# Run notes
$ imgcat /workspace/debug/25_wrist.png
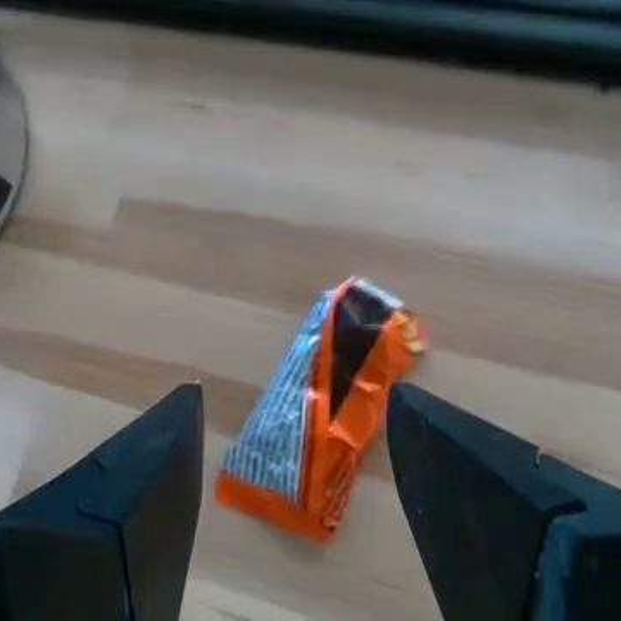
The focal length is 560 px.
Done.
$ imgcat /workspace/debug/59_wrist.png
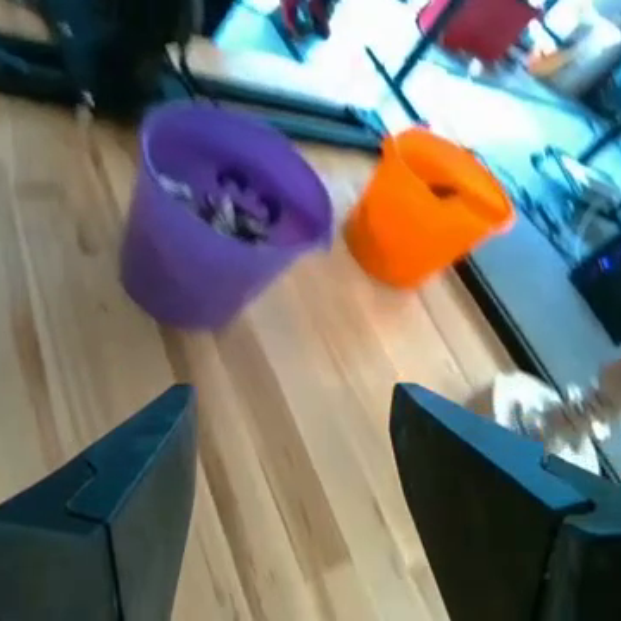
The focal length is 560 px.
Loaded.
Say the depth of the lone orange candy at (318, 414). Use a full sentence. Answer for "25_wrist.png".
Along the camera's viewing axis, the lone orange candy at (318, 414) is 163 millimeters out.
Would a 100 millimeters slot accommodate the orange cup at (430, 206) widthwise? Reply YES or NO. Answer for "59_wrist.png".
NO
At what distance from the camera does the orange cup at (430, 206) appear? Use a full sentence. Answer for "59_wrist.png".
The camera sees the orange cup at (430, 206) at a depth of 519 millimeters.
